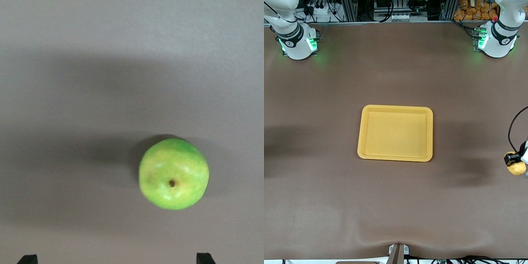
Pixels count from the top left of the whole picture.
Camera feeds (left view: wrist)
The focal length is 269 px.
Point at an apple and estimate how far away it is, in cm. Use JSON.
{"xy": [174, 173], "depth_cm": 29.5}
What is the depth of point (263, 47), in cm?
30.1
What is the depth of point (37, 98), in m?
0.341
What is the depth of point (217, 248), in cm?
40.5
